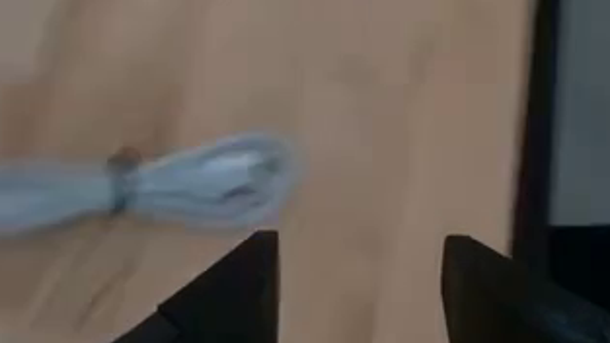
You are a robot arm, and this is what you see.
> What's the camera depth reading for point [102, 34] in inches?
9.8 inches
> From the camera, how far is point [121, 289] in inches?
9.0 inches
> Which has more distance from the camera: point [519, 279] or point [480, 80]?
point [480, 80]
> Check whether point [234, 334] lies at a greater depth than point [433, 244]. True or false?
false
> Check whether the distance from the camera to point [170, 69] is below 6 inches. True or false?
false
> How far off is point [433, 244] from point [170, 69] in inches?
5.3 inches
